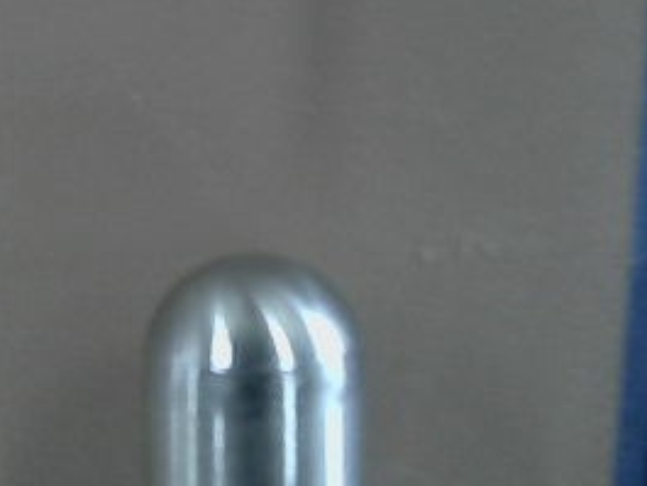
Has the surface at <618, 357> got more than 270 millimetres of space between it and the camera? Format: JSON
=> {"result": false}
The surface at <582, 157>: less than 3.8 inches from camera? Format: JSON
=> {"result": false}
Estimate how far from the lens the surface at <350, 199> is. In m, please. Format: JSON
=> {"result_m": 0.156}
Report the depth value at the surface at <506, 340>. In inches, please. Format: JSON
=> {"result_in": 6.5}
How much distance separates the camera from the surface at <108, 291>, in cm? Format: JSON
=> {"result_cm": 15.6}
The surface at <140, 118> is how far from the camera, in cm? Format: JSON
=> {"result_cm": 15.0}
